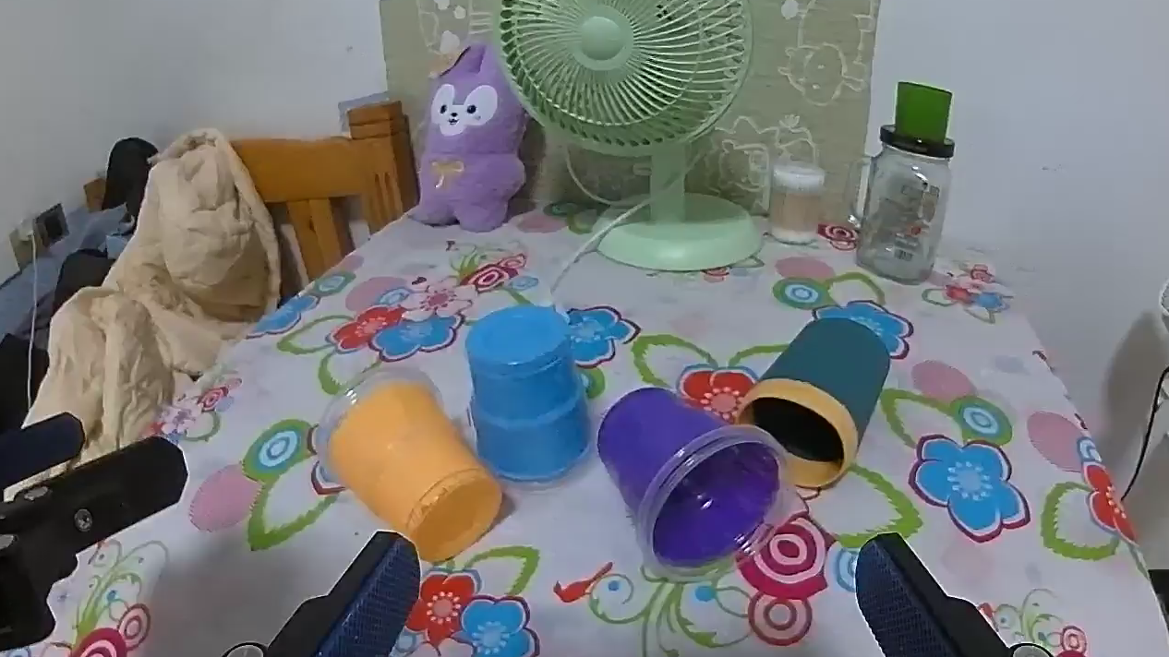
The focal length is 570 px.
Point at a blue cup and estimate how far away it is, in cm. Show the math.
Position in the image: (526, 401)
Edge pixels: (514, 306), (539, 483)
Span in the image = sqrt((539 - 514)^2 + (483 - 306)^2) = 179 px
Actual span ≈ 9.3 cm
Depth = focal length * actual span / span in the image = 570 * 9.3 / 179 = 29.6 cm
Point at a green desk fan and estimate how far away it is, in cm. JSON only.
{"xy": [632, 74], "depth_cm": 38.1}
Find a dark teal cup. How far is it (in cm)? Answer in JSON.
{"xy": [813, 401], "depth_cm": 27.1}
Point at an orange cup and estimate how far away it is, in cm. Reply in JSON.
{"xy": [411, 466], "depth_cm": 24.0}
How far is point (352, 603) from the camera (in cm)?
8.3
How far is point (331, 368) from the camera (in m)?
0.40
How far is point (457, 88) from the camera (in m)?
0.56
